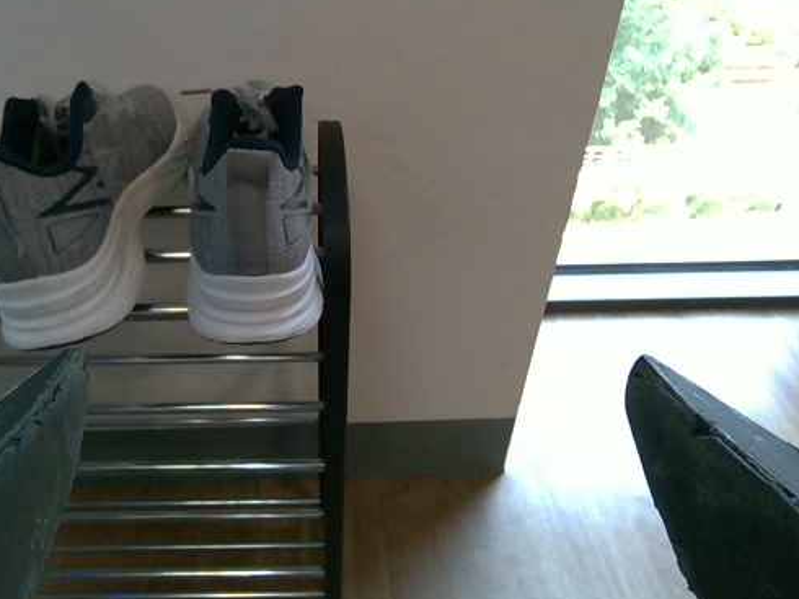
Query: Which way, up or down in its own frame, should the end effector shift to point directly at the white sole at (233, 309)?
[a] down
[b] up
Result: [a]
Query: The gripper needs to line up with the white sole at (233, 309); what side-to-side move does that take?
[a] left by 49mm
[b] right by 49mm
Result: [a]
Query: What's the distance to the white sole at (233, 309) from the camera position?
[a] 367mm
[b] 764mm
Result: [a]
